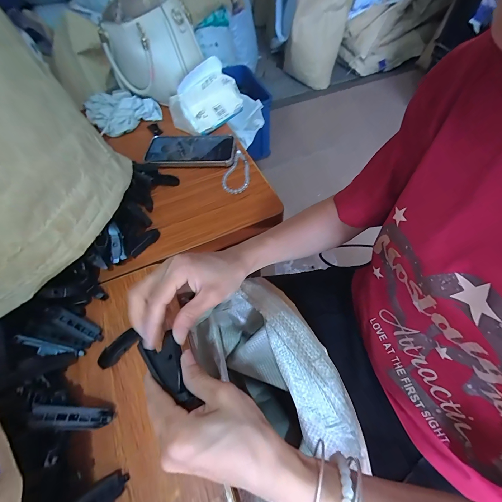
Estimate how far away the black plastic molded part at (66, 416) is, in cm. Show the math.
Edge pixels: (28, 415), (112, 419)
Physical span ~ 8.1 cm
Apparent span = sqrt((112 - 28)**2 + (419 - 415)**2) = 84 px
Focal length ~ 260 px
Distance = focal length * physical span / apparent span = 260 * 8.1 / 84 = 25.1 cm
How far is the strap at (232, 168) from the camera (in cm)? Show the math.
Edge pixels: (244, 155), (225, 191)
Physical span ~ 7.6 cm
Apparent span = sqrt((244 - 225)**2 + (191 - 155)**2) = 41 px
Distance = focal length * physical span / apparent span = 260 * 7.6 / 41 = 48.2 cm
